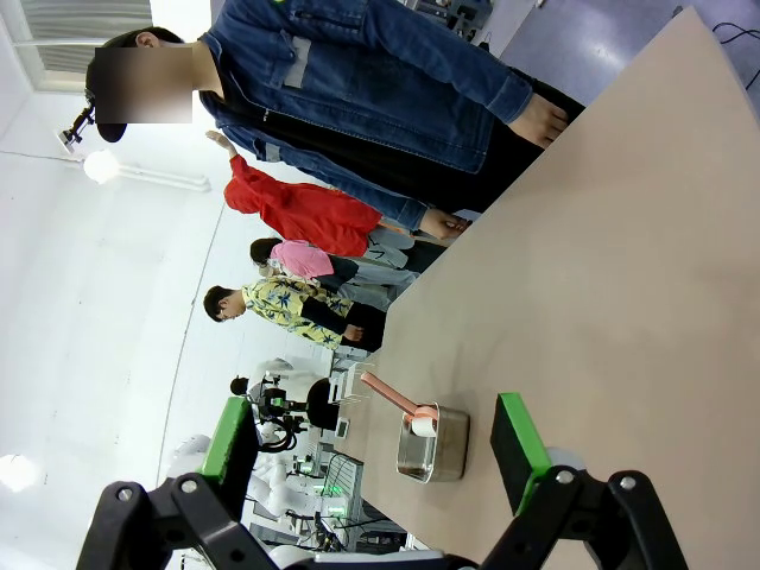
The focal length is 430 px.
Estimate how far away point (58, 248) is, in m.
3.919
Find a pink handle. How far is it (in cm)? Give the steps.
Location: (401, 403)
Edge pixels: (362, 374), (415, 411)
Span in pixels = √((415 − 362)² + (411 − 374)²) = 65 px
Real span ≈ 10.7 cm
Depth = focal length × real span ÷ span in pixels = 430 × 10.7 ÷ 65 = 70.8 cm
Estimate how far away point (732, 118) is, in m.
0.254
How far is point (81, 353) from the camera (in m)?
3.831
